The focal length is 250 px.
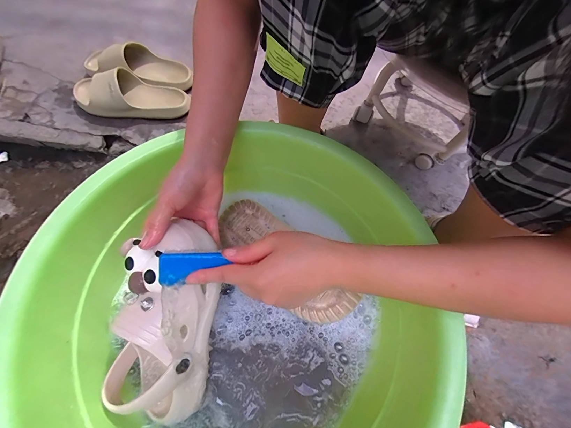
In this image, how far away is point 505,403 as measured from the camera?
0.38 m

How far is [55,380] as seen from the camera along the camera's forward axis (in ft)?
0.84

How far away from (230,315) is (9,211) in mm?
520

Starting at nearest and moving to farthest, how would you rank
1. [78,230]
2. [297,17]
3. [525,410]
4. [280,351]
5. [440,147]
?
[297,17] < [78,230] < [280,351] < [525,410] < [440,147]

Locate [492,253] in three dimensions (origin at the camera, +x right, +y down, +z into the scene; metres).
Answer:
(0.160, 0.030, 0.194)

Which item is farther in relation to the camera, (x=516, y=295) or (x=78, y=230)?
(x=78, y=230)

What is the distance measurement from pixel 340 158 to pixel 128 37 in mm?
736

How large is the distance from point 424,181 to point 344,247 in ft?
1.34

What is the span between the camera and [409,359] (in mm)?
281

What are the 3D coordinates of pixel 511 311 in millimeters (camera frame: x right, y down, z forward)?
(165, 71, 183)

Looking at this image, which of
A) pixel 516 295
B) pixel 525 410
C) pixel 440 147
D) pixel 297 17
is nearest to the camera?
pixel 516 295

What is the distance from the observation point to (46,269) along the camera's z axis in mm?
269

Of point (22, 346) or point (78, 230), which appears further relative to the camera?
point (78, 230)

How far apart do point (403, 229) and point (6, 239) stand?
2.304 feet

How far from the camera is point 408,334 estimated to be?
0.977 feet

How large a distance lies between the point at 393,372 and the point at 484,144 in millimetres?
258

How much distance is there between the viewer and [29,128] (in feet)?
1.81

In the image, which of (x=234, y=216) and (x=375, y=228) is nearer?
(x=375, y=228)

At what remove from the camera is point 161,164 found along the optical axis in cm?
34.8

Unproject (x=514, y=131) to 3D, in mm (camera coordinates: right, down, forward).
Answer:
(169, -61, 185)

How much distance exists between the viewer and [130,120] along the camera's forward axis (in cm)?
57.0

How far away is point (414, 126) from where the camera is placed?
607 millimetres

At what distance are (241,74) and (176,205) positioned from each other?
0.18m
